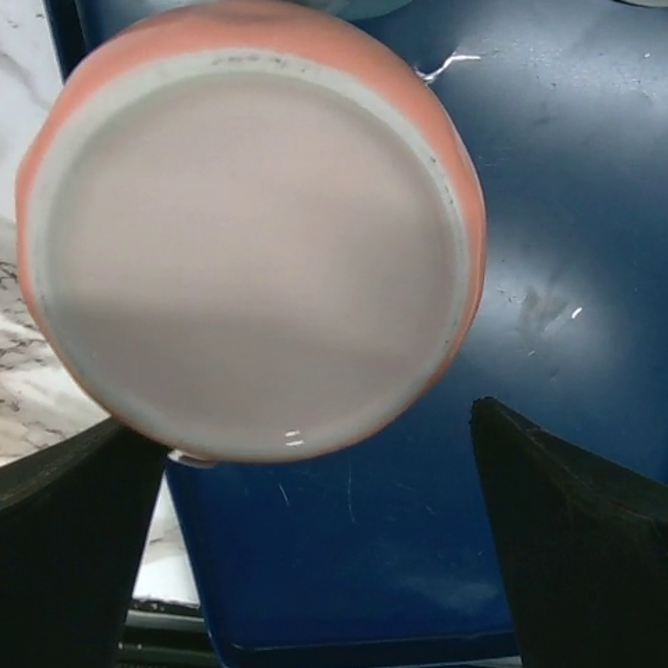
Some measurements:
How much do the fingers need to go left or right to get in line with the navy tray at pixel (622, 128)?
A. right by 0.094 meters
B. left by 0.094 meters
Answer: A. right by 0.094 meters
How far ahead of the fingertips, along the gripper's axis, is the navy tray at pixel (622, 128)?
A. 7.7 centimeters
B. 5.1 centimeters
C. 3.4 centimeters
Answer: A. 7.7 centimeters
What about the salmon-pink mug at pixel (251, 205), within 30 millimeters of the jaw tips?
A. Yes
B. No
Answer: B. No
